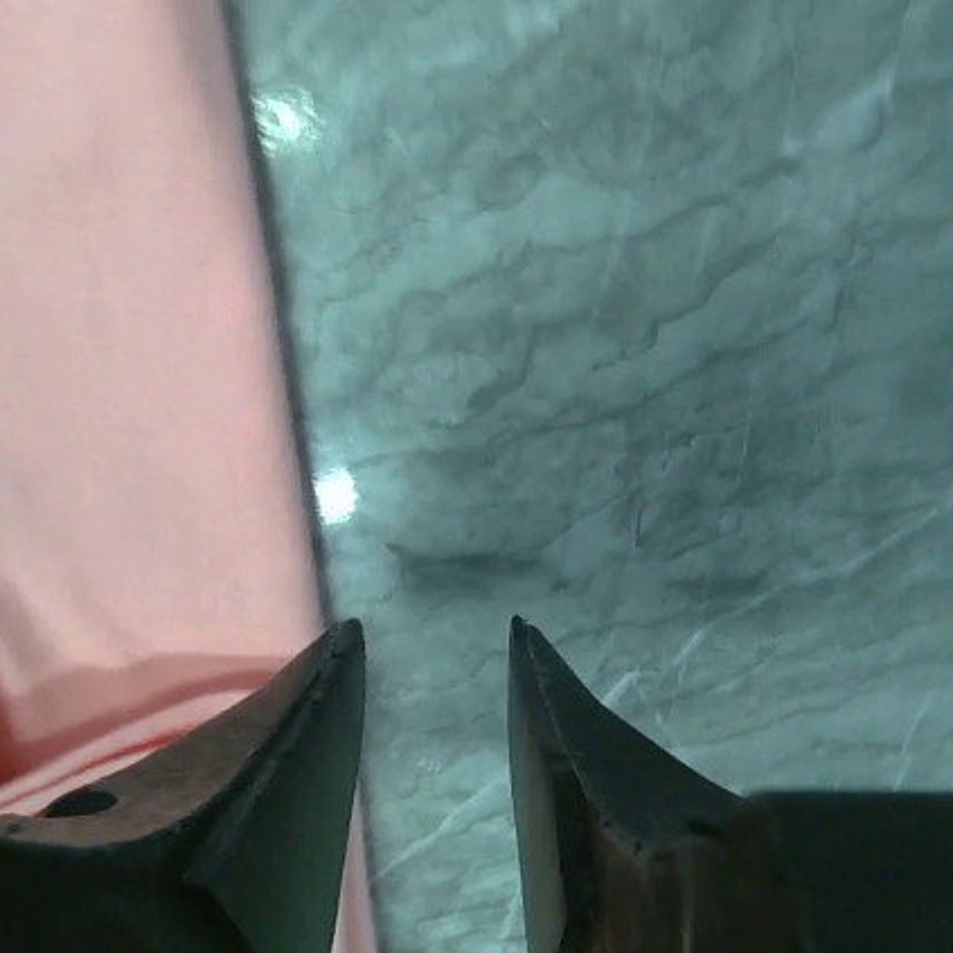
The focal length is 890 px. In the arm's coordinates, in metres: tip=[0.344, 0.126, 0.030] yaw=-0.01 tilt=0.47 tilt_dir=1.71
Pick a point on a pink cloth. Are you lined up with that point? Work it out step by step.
Pink cloth: pixel (19, 541)
Where the gripper would land: (443, 599)
Error right in the picture ≈ -0.080 m
Error up in the picture ≈ 0.010 m
Picture right, in the arm's axes = (cos(yaw), sin(yaw)) = (cos(-0.01), sin(-0.01)) = (1.000, -0.010)
Picture up, in the arm's axes = (-sin(yaw), cos(yaw)) = (0.010, 1.000)
Move = error right * picture right + error up * picture up = -0.080 * (1.000, -0.010) + 0.010 * (0.010, 1.000) = (-0.080, 0.011) m
Goal = tip + move = (0.344, 0.126) + (-0.080, 0.011) = (0.264, 0.137) m
Distance to move = sqrt((-0.080)^2 + 0.011^2) = 0.081 m
Lined up (within 0.02 m)? 0.081 >= 0.02, so no
